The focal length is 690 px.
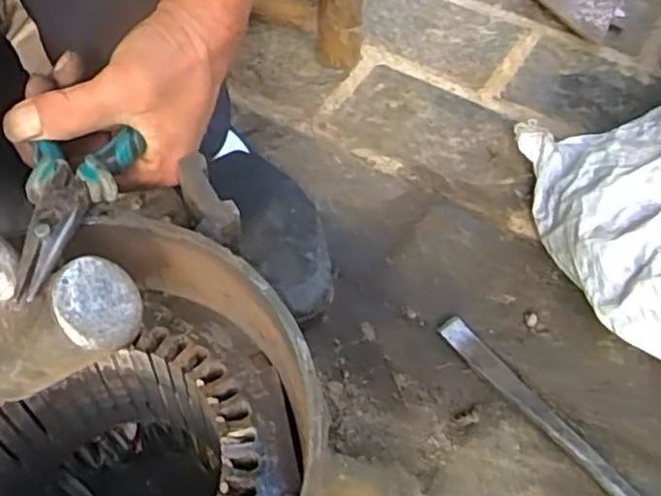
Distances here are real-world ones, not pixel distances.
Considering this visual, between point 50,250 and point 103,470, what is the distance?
239mm

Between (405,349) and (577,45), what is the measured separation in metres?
0.406

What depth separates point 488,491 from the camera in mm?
485

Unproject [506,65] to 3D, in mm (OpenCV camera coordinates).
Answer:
(182, -189, 726)

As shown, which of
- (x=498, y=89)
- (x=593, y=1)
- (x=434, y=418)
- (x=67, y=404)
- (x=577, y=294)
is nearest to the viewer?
(x=67, y=404)

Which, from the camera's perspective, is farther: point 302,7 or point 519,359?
point 302,7

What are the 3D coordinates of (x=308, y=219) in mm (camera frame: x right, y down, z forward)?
(-19, -24, 572)

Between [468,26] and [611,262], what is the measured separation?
0.369 metres

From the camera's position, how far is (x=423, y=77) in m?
0.720

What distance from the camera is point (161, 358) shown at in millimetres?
345

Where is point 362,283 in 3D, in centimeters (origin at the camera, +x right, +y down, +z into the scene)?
(2.6, 2.9, 58.0)

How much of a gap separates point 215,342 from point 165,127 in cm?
11.2

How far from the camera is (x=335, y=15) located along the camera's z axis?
664 millimetres

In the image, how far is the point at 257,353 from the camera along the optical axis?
0.349m

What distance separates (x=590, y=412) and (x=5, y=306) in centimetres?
40.9

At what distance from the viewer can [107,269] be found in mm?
278

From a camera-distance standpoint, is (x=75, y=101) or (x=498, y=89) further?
(x=498, y=89)

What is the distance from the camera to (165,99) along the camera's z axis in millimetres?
342

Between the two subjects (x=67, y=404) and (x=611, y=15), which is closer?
(x=67, y=404)

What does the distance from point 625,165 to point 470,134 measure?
173mm

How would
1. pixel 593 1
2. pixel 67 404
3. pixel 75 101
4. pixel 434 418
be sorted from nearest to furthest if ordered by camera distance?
pixel 75 101 → pixel 67 404 → pixel 434 418 → pixel 593 1

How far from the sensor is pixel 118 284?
0.279 metres

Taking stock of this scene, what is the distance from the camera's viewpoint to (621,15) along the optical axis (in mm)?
755
